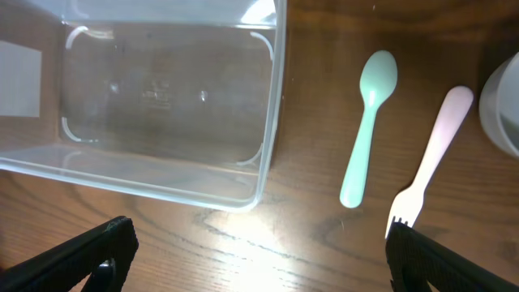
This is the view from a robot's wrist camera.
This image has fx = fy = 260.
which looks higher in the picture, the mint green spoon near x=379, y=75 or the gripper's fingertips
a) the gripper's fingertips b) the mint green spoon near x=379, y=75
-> b
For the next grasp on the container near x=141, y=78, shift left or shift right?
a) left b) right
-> a
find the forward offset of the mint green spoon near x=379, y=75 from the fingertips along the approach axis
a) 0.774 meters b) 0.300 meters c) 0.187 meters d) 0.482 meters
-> c
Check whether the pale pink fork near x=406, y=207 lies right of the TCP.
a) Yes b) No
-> a
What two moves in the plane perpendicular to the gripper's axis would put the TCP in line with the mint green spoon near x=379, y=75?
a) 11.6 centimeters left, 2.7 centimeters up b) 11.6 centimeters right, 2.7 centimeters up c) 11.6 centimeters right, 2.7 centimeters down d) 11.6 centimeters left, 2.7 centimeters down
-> b
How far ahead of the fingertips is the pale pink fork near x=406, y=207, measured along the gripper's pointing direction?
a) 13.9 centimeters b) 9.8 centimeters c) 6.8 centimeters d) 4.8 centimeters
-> a
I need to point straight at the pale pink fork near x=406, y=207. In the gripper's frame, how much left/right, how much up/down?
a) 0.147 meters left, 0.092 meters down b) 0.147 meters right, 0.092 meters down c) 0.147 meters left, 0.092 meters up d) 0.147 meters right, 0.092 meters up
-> b
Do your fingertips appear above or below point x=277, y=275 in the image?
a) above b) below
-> a
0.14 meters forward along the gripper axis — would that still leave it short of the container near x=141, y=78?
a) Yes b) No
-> a
